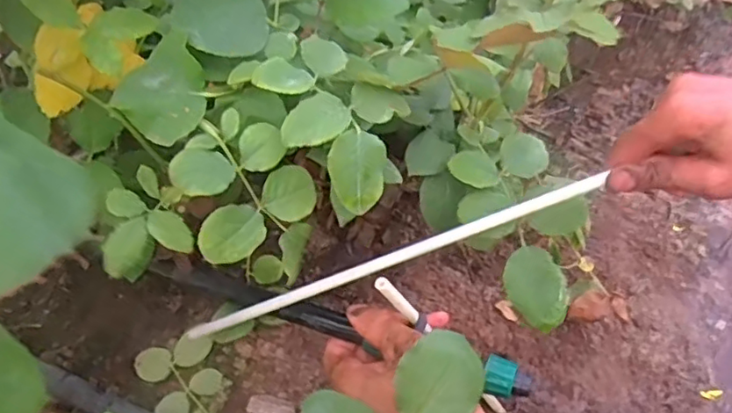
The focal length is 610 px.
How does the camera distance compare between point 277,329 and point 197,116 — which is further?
point 277,329

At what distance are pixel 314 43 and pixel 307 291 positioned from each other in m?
0.174

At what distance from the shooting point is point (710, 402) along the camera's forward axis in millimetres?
606

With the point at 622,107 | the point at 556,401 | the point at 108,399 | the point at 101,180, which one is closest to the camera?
the point at 101,180

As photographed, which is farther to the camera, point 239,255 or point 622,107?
point 622,107

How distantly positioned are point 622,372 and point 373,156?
431 mm

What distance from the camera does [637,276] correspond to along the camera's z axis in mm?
686

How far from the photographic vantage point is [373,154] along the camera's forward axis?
11.79 inches

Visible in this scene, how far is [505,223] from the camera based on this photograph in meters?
0.406

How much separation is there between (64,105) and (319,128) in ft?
0.541

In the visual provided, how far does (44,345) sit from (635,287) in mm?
581

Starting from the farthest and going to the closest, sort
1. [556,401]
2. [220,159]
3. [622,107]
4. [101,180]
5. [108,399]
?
[622,107], [556,401], [108,399], [101,180], [220,159]

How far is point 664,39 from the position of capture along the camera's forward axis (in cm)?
104.6

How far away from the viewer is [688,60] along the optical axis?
3.242ft

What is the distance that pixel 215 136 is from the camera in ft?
1.007

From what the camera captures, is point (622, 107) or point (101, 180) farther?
point (622, 107)

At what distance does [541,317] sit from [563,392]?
0.593 ft

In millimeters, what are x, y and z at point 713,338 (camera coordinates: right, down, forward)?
(366, 139, 645)

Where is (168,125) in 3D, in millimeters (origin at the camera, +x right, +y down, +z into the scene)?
(-97, -40, 301)

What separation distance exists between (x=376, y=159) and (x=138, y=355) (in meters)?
0.284

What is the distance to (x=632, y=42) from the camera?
106.4 centimetres

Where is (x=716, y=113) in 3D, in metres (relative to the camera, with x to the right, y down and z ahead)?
(0.196, -0.052, 0.342)

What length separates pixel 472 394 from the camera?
0.287m
